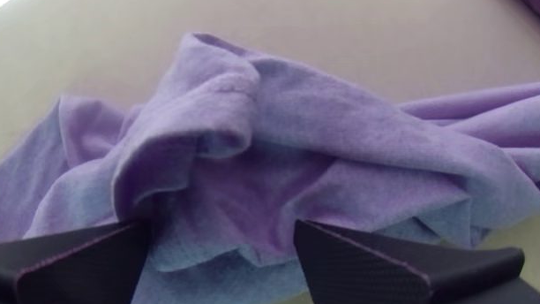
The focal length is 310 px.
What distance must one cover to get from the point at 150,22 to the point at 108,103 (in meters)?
0.071

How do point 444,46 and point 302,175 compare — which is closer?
point 302,175

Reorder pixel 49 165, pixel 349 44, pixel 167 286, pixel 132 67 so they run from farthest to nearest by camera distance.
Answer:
pixel 349 44
pixel 132 67
pixel 49 165
pixel 167 286

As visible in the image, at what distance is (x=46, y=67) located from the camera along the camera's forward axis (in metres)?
0.169

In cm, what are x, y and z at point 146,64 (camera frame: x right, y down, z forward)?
(-7.9, -5.8, 18.2)

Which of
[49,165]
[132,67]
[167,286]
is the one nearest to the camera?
[167,286]

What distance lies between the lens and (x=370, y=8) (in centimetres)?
23.4

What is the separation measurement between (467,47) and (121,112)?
0.316 m

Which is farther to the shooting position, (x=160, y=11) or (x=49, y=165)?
(x=160, y=11)

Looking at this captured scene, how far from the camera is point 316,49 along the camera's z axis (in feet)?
0.684

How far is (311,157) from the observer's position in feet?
0.416

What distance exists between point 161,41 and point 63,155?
0.326 feet

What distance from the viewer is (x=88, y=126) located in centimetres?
15.0

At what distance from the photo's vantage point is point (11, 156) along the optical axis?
145mm

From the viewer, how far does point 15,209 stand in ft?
0.449

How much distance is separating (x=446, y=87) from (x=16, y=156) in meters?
0.330

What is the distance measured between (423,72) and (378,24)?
5.5cm

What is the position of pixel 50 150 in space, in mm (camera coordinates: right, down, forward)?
(-133, -1, 151)

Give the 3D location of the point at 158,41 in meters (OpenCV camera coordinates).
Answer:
(-0.075, -0.077, 0.189)

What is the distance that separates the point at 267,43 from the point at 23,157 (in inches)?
7.20

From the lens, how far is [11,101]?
157 millimetres

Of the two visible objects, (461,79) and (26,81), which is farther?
(461,79)

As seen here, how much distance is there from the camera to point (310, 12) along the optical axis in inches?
8.60
